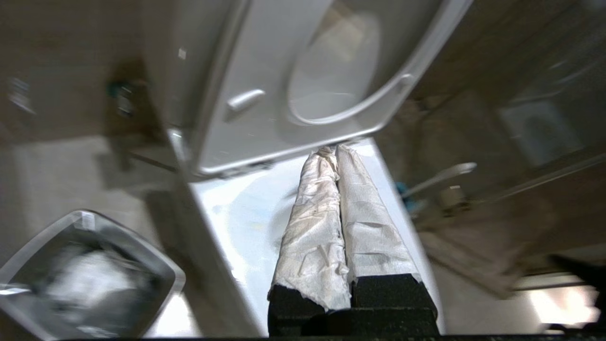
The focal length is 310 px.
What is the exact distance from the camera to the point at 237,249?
0.45 m

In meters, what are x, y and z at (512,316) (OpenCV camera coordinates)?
(0.809, 0.547, 1.176)

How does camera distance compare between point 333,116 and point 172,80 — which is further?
point 333,116

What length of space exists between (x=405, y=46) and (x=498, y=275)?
3.733ft

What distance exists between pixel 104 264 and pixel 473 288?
1221mm

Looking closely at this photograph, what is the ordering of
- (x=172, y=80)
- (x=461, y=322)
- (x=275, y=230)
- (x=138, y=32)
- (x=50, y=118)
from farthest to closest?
(x=461, y=322)
(x=50, y=118)
(x=138, y=32)
(x=275, y=230)
(x=172, y=80)

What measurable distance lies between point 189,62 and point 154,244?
592 millimetres

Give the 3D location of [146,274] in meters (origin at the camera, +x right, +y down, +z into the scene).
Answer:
(-0.287, 0.183, 0.561)

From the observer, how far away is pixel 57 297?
508 millimetres

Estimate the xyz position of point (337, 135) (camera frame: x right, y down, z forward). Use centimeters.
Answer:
(6.3, -7.2, 56.7)

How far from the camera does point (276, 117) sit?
16.89 inches

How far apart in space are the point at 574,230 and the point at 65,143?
61.72 inches

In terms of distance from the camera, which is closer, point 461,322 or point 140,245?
point 140,245

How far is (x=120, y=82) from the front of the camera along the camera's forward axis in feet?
2.27

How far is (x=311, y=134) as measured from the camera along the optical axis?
0.52m

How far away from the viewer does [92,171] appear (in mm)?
806

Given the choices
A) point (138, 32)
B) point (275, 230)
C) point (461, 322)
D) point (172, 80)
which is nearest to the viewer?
point (172, 80)

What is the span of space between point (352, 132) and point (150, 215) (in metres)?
0.58

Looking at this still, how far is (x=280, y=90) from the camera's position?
0.39m

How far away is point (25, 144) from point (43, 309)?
49.5 cm

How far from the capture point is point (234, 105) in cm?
36.6

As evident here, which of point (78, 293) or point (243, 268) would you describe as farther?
point (78, 293)

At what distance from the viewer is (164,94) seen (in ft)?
1.39
